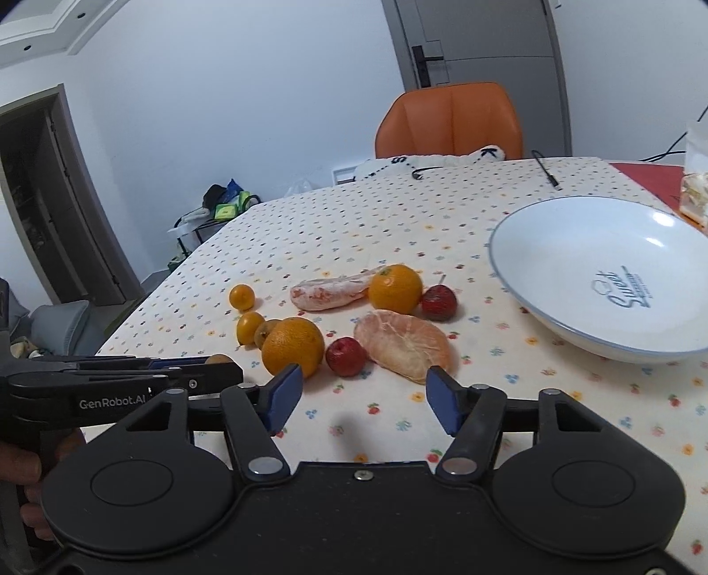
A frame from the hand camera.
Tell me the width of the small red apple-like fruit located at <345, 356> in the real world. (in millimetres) 25 millimetres
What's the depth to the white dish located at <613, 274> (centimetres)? 20.8 centimetres
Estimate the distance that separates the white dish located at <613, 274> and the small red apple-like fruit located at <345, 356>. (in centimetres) 21.6 centimetres
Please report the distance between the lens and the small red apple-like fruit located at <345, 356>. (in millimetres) 200 millimetres
